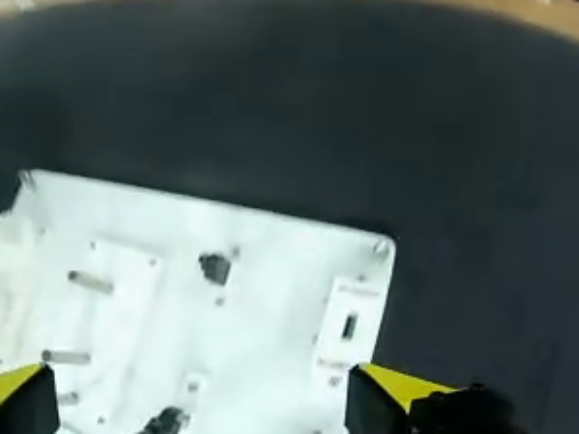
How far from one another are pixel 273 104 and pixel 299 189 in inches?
2.79

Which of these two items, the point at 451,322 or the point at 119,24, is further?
the point at 119,24

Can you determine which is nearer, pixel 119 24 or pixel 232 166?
pixel 232 166

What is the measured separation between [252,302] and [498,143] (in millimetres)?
193

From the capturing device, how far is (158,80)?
315 millimetres

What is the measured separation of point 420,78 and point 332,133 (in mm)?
81

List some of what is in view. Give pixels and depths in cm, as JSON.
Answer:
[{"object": "board", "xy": [262, 269], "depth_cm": 24.1}]

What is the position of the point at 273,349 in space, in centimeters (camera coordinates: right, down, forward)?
(-0.7, 7.4, 22.3)

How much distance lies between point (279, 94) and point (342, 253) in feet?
0.419

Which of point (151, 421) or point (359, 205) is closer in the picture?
point (151, 421)

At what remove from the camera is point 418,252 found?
238 mm

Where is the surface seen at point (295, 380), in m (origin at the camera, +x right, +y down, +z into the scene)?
(0.005, 0.090, 0.215)

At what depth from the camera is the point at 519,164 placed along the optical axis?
24.5 centimetres

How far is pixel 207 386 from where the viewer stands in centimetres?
22.0

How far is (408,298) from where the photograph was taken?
0.753 feet

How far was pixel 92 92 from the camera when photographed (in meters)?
0.324

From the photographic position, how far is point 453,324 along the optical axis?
0.220 meters

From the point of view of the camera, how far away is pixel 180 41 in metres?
0.328
